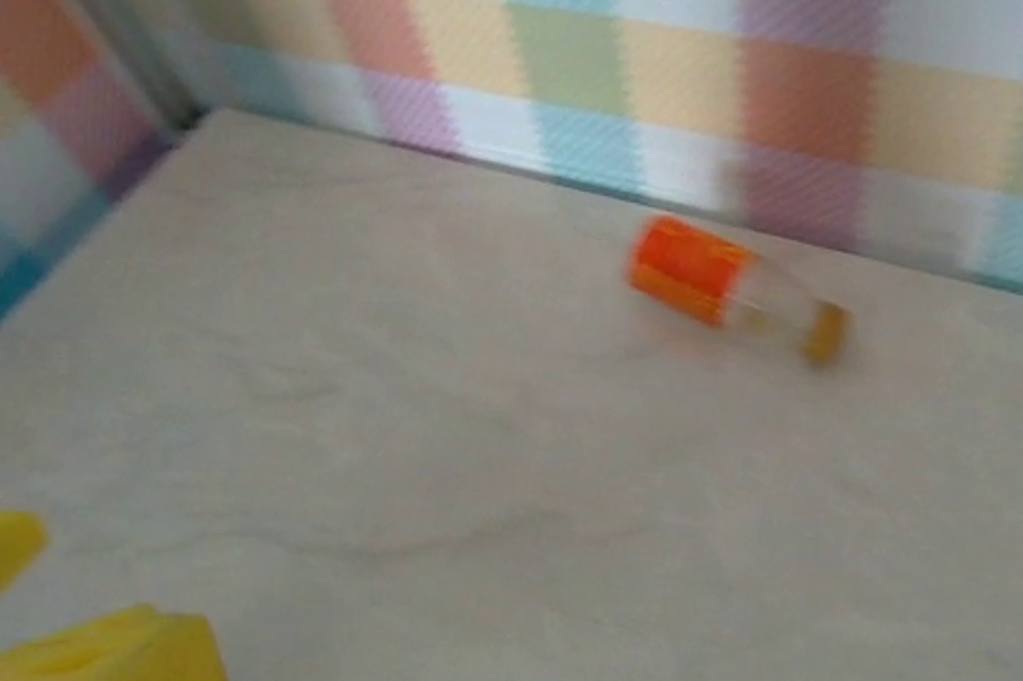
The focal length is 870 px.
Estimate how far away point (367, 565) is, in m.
0.547
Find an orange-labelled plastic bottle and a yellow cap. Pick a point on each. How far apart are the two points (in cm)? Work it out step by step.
Orange-labelled plastic bottle: at (700, 272), depth ≈ 57.9 cm
Yellow cap: at (821, 347), depth ≈ 57.2 cm
Difference in the image plane ≈ 9.4 cm
Depth difference = 57.9 − 57.2 = 0.7 cm
Total distance = √(difference in the image plane² + depth difference²) = √(9.4² + 0.7²) = 9.4 cm
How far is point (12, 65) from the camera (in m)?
0.734
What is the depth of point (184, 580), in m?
0.556
